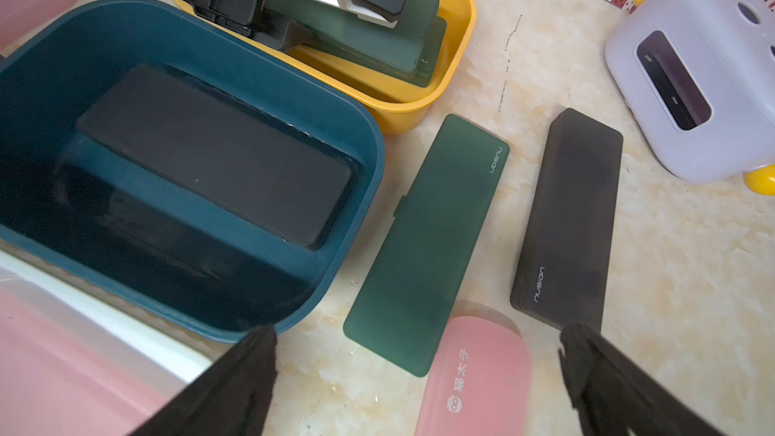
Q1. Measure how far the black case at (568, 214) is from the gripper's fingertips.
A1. Approx. 23.4 cm

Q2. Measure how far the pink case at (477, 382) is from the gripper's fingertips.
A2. Approx. 17.1 cm

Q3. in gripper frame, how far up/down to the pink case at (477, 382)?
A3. Down by 14.4 cm

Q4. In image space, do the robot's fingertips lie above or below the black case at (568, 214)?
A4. Below

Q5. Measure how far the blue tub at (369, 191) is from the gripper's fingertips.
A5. Approx. 12.9 cm

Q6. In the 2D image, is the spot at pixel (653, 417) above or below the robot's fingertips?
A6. Below

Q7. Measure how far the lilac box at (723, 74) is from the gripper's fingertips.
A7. Approx. 35.4 cm

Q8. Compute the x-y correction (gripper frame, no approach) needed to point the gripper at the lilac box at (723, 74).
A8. Right by 27.3 cm, up by 4.2 cm

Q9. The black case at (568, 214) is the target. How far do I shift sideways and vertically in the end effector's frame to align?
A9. Right by 13.8 cm, down by 6.7 cm

